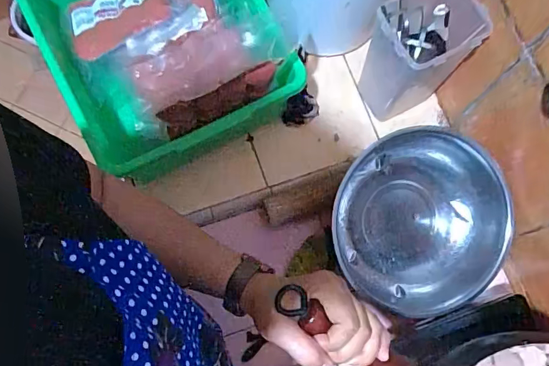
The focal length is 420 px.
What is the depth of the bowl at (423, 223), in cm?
62.4
